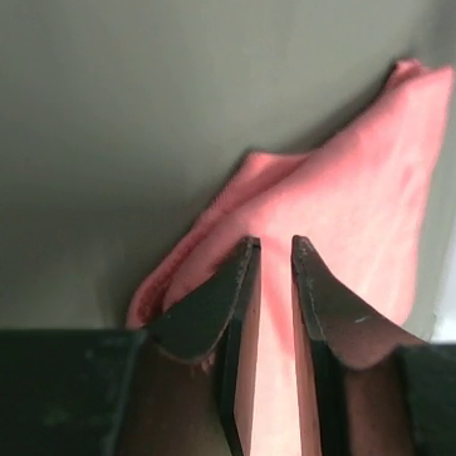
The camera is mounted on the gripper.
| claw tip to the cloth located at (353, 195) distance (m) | 0.078 |
